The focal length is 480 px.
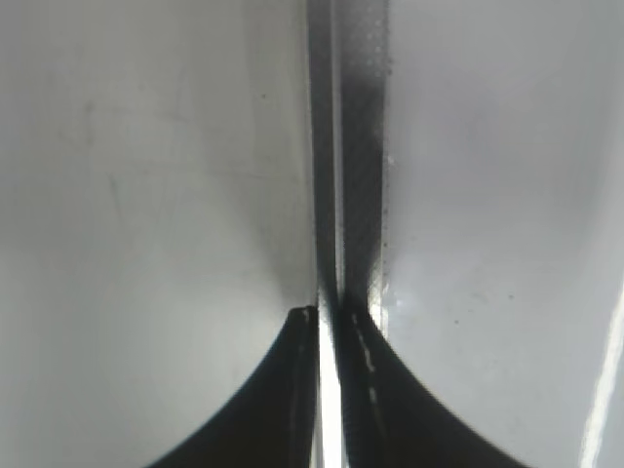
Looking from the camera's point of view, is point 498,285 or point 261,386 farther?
point 498,285

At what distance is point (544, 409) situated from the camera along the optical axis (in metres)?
0.13

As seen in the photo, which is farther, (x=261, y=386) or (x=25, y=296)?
(x=25, y=296)

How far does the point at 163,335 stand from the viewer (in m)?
0.13

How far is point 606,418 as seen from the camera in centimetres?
13.7

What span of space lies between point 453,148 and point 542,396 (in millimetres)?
76

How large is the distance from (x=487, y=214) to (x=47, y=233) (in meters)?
0.11

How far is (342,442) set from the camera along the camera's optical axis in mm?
132

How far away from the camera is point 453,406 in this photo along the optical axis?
133 mm

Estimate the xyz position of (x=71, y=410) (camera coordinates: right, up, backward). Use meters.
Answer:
(-0.069, -0.055, -0.139)

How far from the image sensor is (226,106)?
106 millimetres

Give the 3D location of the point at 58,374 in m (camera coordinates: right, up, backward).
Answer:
(-0.070, -0.043, -0.134)

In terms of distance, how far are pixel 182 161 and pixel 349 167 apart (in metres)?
0.04

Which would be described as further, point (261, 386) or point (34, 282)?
point (34, 282)

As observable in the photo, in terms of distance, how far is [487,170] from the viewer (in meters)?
0.11

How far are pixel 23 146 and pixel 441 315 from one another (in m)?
0.11

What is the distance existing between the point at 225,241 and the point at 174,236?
0.50 inches

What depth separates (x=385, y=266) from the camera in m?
0.12

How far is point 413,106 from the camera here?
0.336 ft

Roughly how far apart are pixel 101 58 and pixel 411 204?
75 millimetres

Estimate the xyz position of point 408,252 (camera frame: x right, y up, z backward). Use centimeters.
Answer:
(2.3, -0.8, -11.4)
